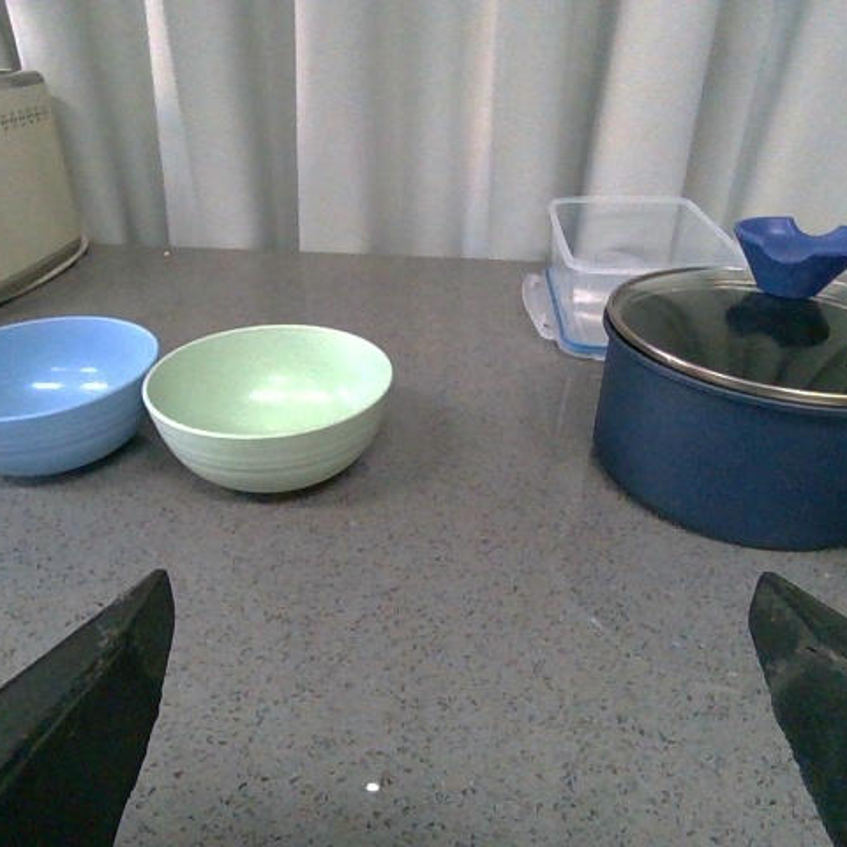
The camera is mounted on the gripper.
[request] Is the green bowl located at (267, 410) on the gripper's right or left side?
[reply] In the photo, the green bowl located at (267, 410) is found to the left of the gripper.
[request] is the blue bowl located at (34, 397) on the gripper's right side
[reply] Nope
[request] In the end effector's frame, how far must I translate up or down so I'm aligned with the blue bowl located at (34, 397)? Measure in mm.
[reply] For the arm to point straight at the blue bowl located at (34, 397), its up/down shift in the tool frame is 132 millimetres down.
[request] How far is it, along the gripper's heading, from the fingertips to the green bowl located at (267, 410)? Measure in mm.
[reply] Depth-wise, along the approach, the green bowl located at (267, 410) lies in front of the fingers by 305 millimetres.
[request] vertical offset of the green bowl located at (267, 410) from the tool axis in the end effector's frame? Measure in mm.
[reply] The up/down offset of the green bowl located at (267, 410) from the tool axis, in the gripper frame, is 135 millimetres down.
